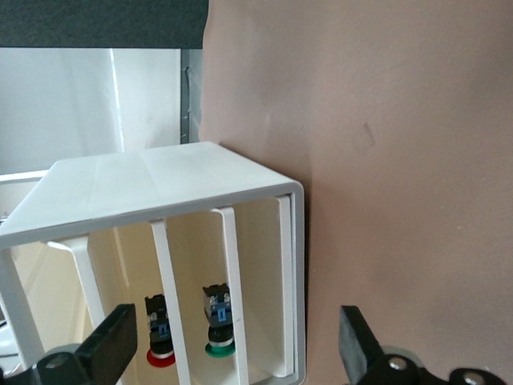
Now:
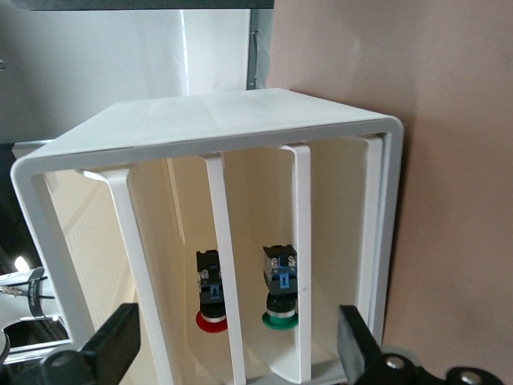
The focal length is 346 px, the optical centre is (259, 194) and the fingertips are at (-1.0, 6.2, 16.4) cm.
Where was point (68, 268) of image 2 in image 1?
[29, 321]
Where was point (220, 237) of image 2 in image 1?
[166, 284]
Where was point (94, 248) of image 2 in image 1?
[48, 301]
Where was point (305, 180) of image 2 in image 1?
[232, 234]
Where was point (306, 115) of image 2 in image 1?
[231, 180]
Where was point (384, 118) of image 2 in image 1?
[289, 182]
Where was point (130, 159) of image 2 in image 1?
[88, 229]
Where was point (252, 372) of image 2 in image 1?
out of view
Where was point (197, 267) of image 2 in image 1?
[147, 310]
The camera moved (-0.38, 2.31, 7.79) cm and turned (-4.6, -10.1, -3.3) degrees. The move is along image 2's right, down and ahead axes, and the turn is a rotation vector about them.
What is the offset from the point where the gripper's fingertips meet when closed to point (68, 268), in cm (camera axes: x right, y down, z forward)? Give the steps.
In image 1: (29, 321)
Lens distortion: small
Without the rotation = (29, 321) rotated by (4.6, 10.1, 3.3) degrees = (107, 270)
Shift in x = 107 − 68 = 39 px
Pixels from centre = 107 − 259 = -152 px
Depth = (focal length × move right − pixels from centre × move ahead) / shift = (346 × (-0.38) − (-152) × 7.79) / 39 = (-131.48 − (-1184.08)) / 39 = 1052.6 / 39 = 27.0 cm
Right of the camera ≈ -15.1 cm
Down from the camera ≈ 5.8 cm
From the fingertips = (right, down, depth) − fingertips = (-15.1, 5.8, 27.0) − (-1.0, 6.2, 16.4) = (-14.1, -0.4, 10.6) cm
Between the fingers? no
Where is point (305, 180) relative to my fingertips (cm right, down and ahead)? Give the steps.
In image 1: (232, 234)
Lens distortion: small
Without the rotation = (232, 234) rotated by (4.6, 10.1, 3.3) degrees = (292, 206)
Shift in y = 206 − 180 = 26 px
Pixels from centre = 206 − 194 = 12 px
Depth = (focal length × move down − pixels from centre × move ahead) / shift = (346 × 2.31 − 12 × 7.79) / 26 = (799.26 − 93.48) / 26 = 705.78 / 26 = 27.1 cm
Right of the camera = (x − centre x) × depth / focal length = (305 − 259) × 27.1 / 346 = 3.6 cm
Down from the camera = (y − centre y) × depth / focal length = (180 − 194) × 27.1 / 346 = -1.1 cm
From the fingertips = (right, down, depth) − fingertips = (3.6, -1.1, 27.1) − (-1.0, 6.2, 16.4) = (4.6, -7.3, 10.7) cm
Between the fingers? no
